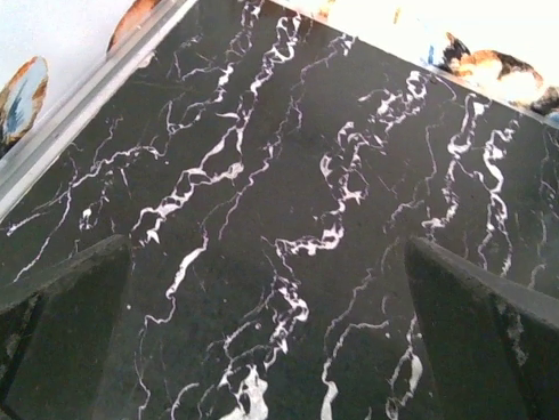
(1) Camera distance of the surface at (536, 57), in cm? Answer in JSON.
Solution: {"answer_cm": 50.4}
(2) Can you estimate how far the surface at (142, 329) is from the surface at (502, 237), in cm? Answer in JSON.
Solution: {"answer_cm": 33.7}
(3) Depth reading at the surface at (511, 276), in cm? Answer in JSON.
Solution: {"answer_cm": 41.4}
